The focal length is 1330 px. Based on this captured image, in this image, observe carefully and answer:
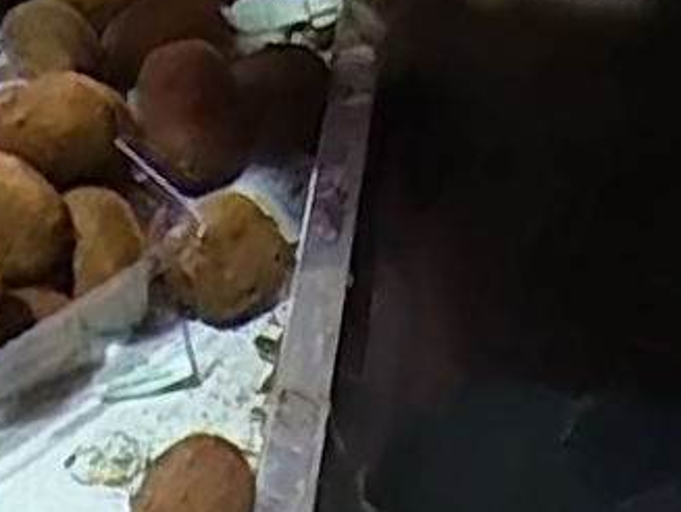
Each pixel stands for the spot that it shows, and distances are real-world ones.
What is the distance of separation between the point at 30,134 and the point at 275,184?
116 millimetres

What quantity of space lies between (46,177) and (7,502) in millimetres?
125

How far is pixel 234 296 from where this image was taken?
20.77 inches

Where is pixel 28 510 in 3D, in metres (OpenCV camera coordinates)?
(-0.114, 0.093, 0.481)

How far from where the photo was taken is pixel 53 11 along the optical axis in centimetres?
61.9

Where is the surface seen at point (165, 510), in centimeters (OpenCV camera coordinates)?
(-5.9, 8.5, 44.1)

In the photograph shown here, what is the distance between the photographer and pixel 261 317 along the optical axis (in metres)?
0.54

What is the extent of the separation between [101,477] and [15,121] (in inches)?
5.45

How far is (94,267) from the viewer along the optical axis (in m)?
0.51

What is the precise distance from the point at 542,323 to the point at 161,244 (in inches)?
7.90

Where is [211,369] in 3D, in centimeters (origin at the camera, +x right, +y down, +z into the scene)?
(-5.1, 4.5, 52.2)

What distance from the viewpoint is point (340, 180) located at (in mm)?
559

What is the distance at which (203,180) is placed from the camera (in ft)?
1.91

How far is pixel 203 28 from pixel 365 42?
0.275ft

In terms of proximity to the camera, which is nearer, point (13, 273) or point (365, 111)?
point (13, 273)

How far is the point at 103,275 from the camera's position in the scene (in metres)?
0.51

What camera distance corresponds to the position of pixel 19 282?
495mm

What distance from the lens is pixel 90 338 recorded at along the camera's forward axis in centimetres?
52.5

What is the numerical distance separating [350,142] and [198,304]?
0.332 ft

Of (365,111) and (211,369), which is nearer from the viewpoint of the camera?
(211,369)
